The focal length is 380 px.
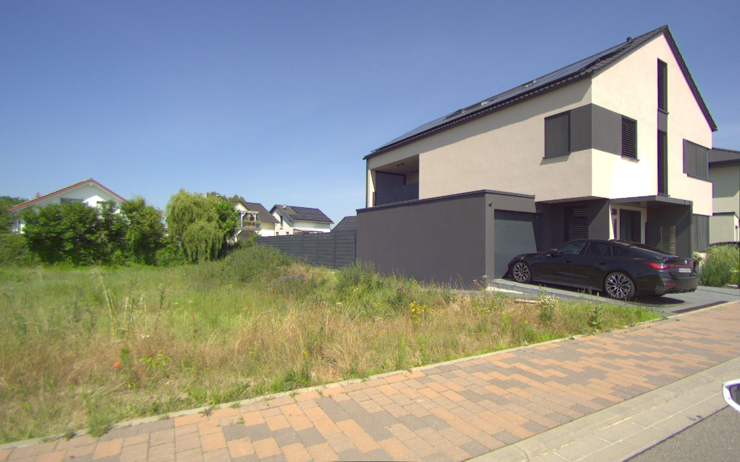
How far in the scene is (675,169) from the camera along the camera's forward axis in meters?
15.2

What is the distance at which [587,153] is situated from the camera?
11.7 metres

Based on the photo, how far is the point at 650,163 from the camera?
1398 centimetres

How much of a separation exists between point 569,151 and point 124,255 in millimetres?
35306

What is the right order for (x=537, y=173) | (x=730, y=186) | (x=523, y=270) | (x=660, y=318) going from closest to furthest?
(x=660, y=318) → (x=523, y=270) → (x=537, y=173) → (x=730, y=186)

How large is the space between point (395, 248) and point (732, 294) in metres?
10.6

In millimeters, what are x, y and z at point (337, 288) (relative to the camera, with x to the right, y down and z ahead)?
(-1284, 1916, 13857)

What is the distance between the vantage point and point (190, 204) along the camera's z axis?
1351 inches

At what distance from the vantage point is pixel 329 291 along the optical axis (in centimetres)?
1590

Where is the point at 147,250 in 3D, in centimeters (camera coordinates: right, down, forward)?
(-2042, 141, 3434)

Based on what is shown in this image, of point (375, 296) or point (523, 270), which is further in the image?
point (375, 296)

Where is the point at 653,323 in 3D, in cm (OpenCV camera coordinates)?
(489, 150, 661)

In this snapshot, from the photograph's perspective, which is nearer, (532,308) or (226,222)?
(532,308)

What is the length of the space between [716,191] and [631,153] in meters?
14.5

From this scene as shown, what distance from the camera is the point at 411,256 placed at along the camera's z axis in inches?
593

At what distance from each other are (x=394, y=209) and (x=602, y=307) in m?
9.72

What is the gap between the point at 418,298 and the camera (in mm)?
11653

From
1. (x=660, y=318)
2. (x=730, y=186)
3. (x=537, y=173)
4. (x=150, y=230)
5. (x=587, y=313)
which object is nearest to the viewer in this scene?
(x=587, y=313)

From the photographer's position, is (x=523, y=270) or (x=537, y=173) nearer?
(x=523, y=270)

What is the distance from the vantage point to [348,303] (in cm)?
1380

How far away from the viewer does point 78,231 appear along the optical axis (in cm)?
3052

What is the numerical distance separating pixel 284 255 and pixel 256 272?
244cm

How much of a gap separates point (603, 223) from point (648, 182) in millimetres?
3334
